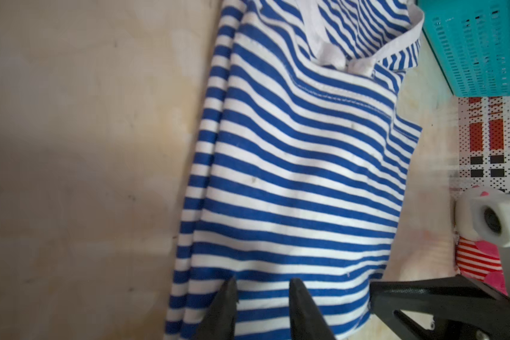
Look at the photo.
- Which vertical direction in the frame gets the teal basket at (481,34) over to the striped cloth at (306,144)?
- Down.
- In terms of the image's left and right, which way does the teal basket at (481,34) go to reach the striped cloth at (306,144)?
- Left.
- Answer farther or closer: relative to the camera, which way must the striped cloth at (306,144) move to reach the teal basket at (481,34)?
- Farther.
